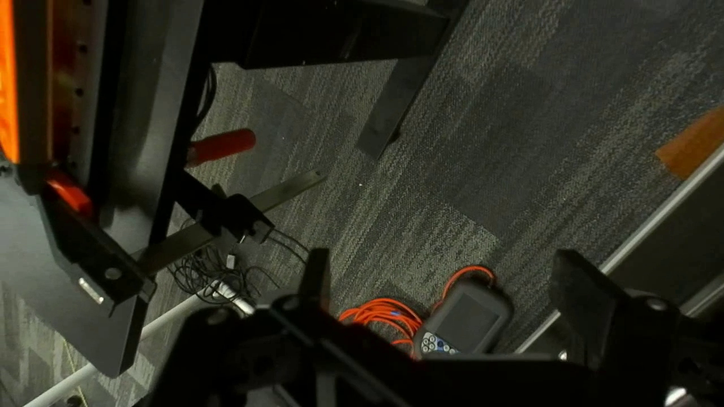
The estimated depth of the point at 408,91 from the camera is 92 cm.
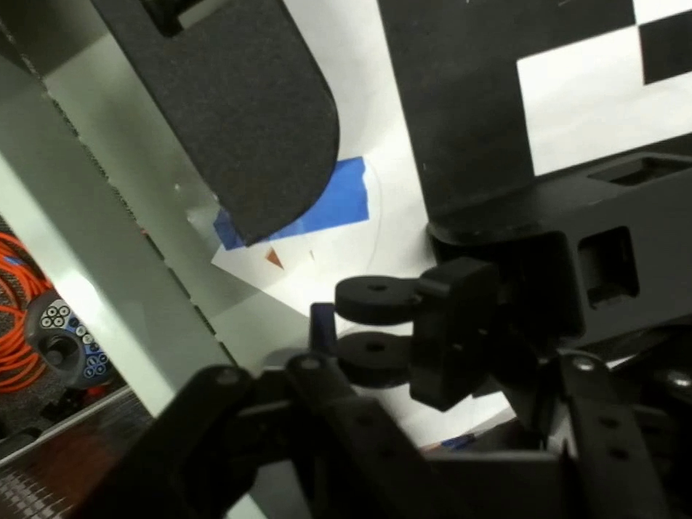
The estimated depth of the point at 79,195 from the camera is 17 cm.
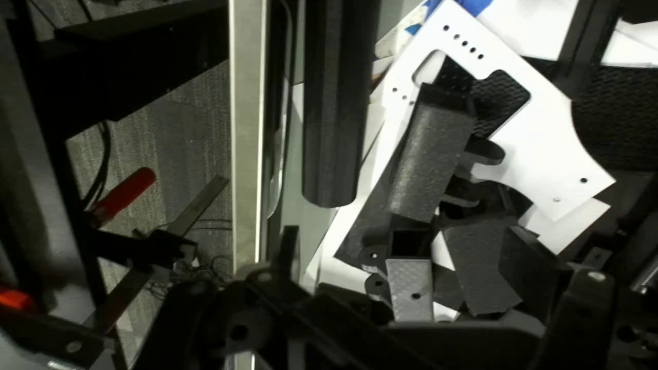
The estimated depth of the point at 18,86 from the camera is 19 cm.
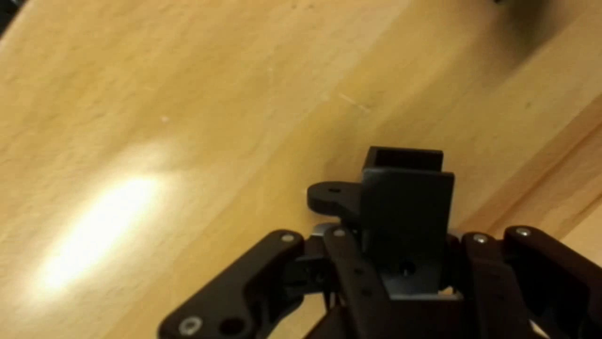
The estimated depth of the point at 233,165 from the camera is 16 cm.
